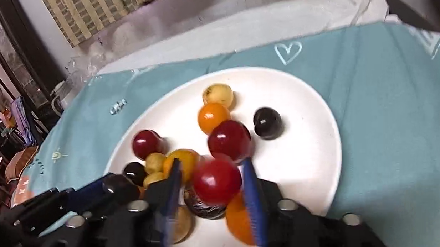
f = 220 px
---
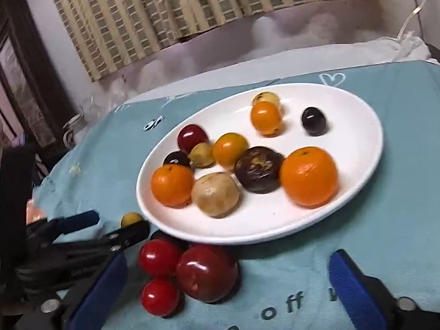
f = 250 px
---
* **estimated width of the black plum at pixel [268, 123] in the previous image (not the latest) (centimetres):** 2.8
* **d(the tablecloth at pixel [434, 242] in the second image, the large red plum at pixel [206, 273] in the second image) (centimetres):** 15.3
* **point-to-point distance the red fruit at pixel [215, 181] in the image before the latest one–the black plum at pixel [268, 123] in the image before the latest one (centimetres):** 9.9
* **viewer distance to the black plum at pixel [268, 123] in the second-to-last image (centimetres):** 20.5
